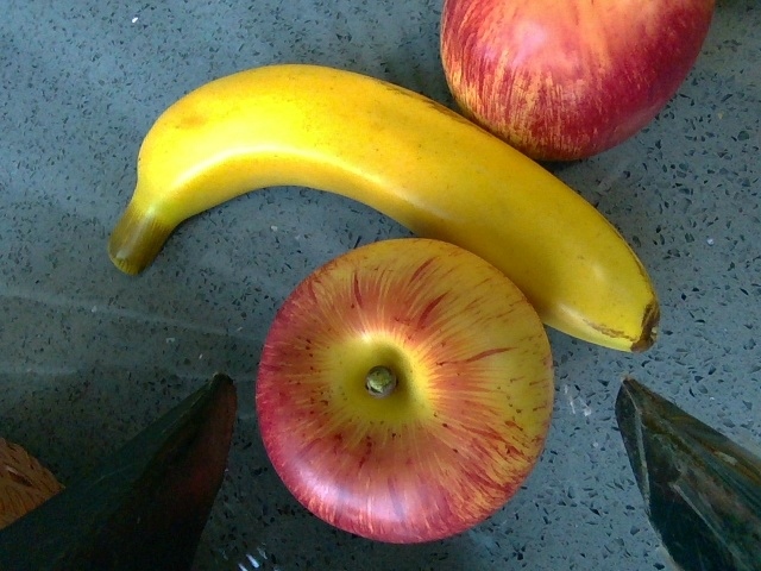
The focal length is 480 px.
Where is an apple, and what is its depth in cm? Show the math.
Position in the image: (406, 391)
Edge pixels: (368, 536), (442, 241)
Size in the image = sqrt((442 - 368)^2 + (536 - 241)^2) = 304 px
Actual size ≈ 6.7 cm
Depth = focal length * actual size / size in the image = 480 * 6.7 / 304 = 10.6 cm
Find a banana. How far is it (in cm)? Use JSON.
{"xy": [354, 136], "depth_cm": 14.2}
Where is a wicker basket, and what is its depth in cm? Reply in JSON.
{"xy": [27, 482], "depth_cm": 16.2}
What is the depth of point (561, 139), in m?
0.134
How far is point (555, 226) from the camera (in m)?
0.127
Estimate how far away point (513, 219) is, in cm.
12.9
